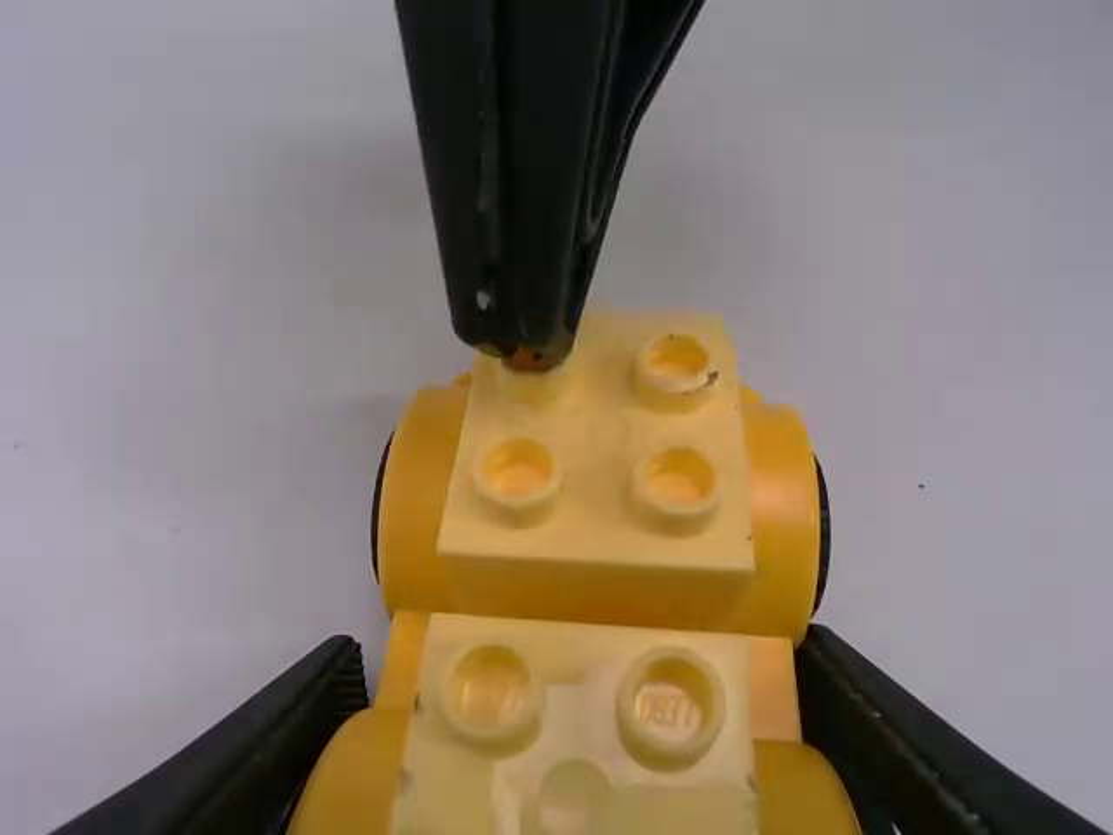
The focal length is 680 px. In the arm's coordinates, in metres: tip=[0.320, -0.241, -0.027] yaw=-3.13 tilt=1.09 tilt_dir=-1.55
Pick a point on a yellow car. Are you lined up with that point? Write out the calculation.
Yellow car: pixel (593, 564)
Where the gripper would land if lowered straight down: (574, 670)
Gap right in the picture ≈ 0.003 m
Gap up in the picture ≈ 0.001 m
Picture right, in the arm's axes = (cos(yaw), sin(yaw)) = (cos(-3.13), sin(-3.13)) = (-1.000, -0.012)
Picture up, in the arm's axes = (-sin(yaw), cos(yaw)) = (0.012, -1.000)
Move = gap right · picture right + gap up · picture up = 0.003 · (-1.000, -0.012) + 0.001 · (0.012, -1.000) = (-0.003, -0.001) m
New position = tip + move = (0.320, -0.241) + (-0.003, -0.001) = (0.317, -0.242) m
Length of the move = √((-0.003)² + (-0.001)²) = 0.003 m
Lined up (within 0.02 m)? 0.003 < 0.02, so yes
